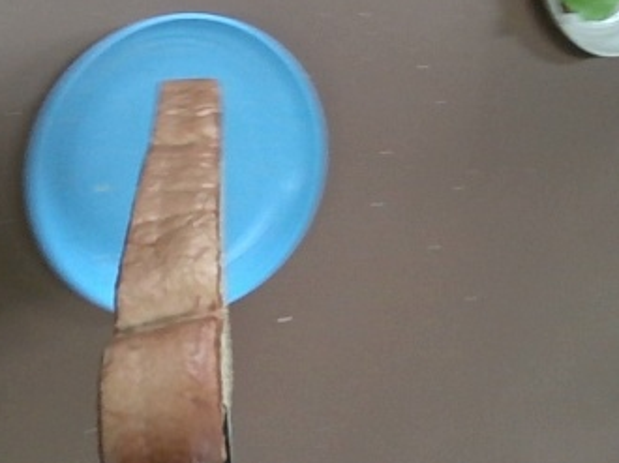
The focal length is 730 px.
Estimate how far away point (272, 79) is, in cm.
47.8
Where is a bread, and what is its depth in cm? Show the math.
Position in the image: (166, 368)
Edge pixels: (110, 344), (228, 347)
Size in the image = √((228 - 110)² + (347 - 344)²) = 118 px
Physical size ≈ 2.0 cm
Depth = focal length × physical size / size in the image = 730 × 2.0 / 118 = 12.4 cm
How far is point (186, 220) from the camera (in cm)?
15.4
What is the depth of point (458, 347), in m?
0.645
